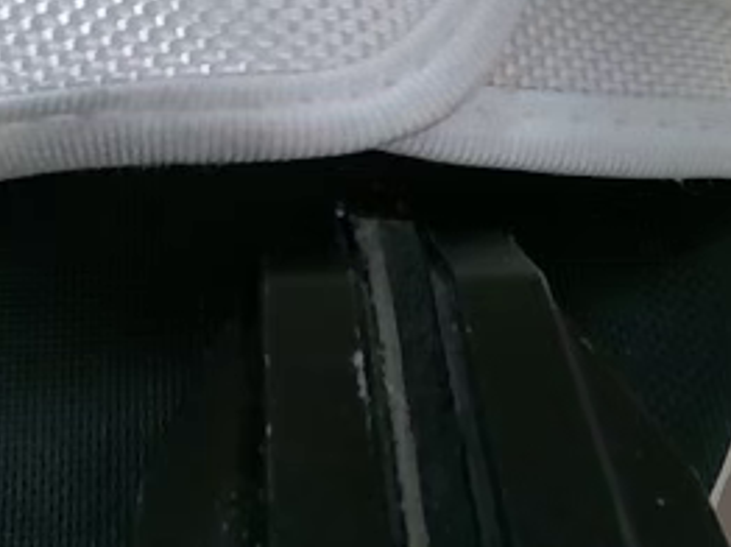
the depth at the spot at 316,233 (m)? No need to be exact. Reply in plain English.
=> The distance from the camera to the spot at 316,233 is 0.09 meters.
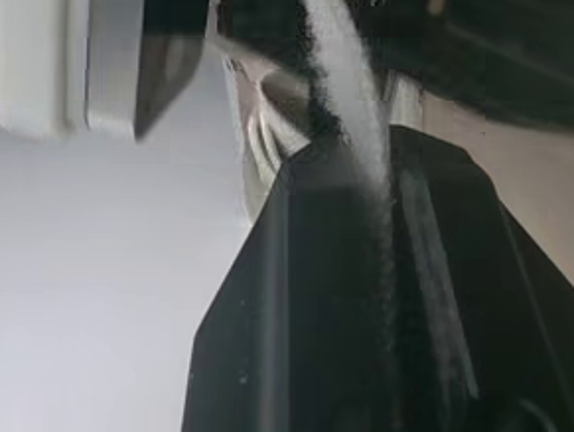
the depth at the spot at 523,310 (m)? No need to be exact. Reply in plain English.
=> The distance from the camera to the spot at 523,310 is 0.06 meters.
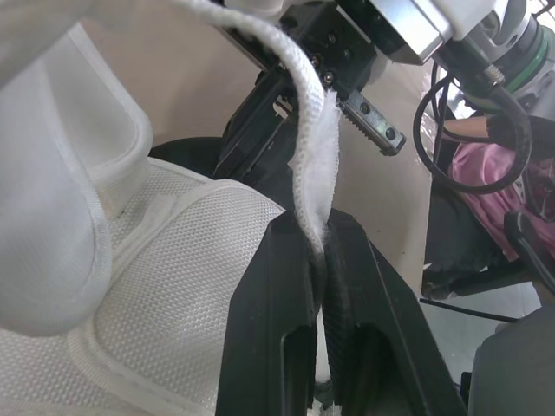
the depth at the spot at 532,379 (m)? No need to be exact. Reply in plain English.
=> The distance from the camera to the spot at 532,379 is 0.22 meters.
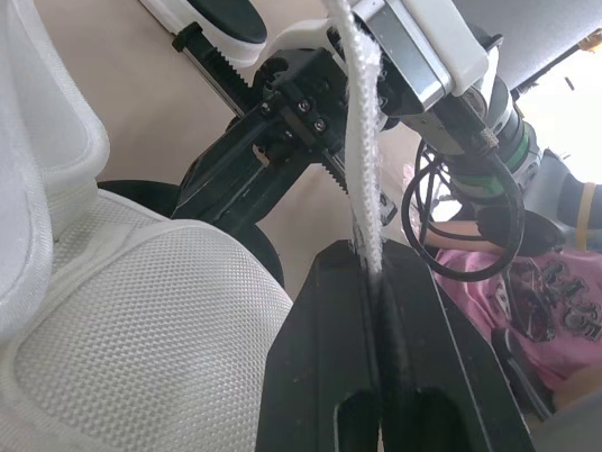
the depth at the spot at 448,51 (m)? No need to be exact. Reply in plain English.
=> The distance from the camera to the spot at 448,51 is 0.14 meters.
